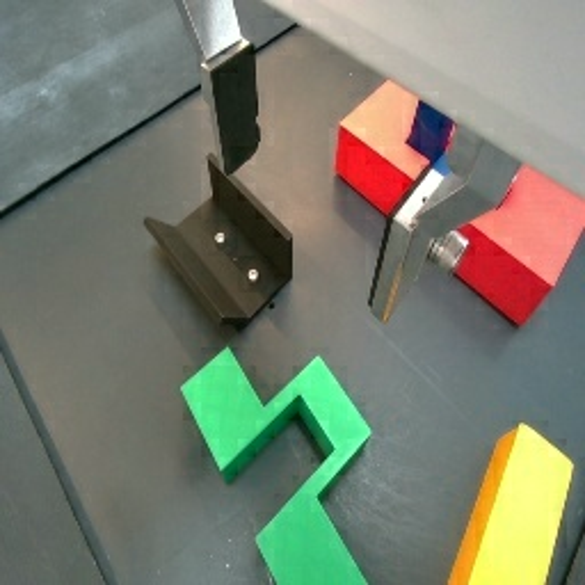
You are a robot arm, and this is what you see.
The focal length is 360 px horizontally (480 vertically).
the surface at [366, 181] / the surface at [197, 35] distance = 283 mm
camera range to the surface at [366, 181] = 394 mm
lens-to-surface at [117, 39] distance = 445 mm
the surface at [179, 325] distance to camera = 336 mm
